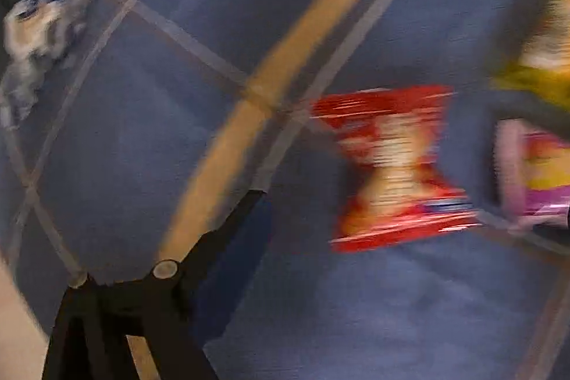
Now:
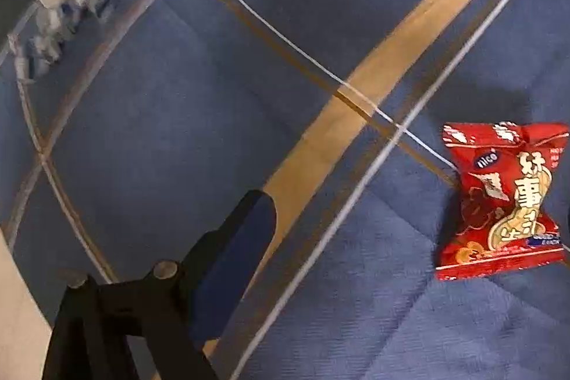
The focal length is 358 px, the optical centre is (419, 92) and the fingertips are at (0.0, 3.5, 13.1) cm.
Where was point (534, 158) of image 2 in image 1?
[406, 119]
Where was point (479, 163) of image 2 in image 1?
[346, 130]
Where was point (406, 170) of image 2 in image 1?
[305, 152]
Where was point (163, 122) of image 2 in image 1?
[120, 144]
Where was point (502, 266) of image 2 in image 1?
[406, 235]
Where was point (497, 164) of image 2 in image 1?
[365, 130]
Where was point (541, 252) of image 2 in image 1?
[448, 219]
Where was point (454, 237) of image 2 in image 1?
[351, 209]
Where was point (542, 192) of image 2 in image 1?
[416, 151]
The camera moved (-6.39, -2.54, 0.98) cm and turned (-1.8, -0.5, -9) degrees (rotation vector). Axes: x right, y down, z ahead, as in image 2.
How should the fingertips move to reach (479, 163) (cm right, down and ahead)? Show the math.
Same point in image 1: (346, 130)
Lens distortion: small
Without the rotation = (346, 130) rotated by (1.8, 0.5, 9) degrees = (345, 107)
Disparity in x = 345 - 479 = -134 px
Pixels from centre = 345 - 419 = -74 px
Depth = (focal length * move right - pixels from centre * move ahead) / disparity = (358 * (-6.39) - (-74) * 0.98) / (-134) = (-2287.62 - (-72.52)) / (-134) = -2215.1 / (-134) = 16.5 cm
Right of the camera: about 2.9 cm
Down from the camera: about 3.4 cm
From the fingertips = (right, down, depth) - fingertips = (2.9, 3.4, 16.5) - (0.0, 3.5, 13.1) = (2.9, -0.1, 3.4) cm
Is that point where the fingertips would close? no
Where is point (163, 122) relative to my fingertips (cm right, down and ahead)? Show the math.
Same point in image 1: (120, 144)
Lens distortion: too large to triangulate
Depth by eye: about 19.1 cm
Right of the camera: about -16.9 cm
Down from the camera: about 2.0 cm
From the fingertips = (right, down, depth) - fingertips = (-16.9, 2.0, 19.1) - (0.0, 3.5, 13.1) = (-16.9, -1.5, 6.0) cm
Is that point where the fingertips would close? no
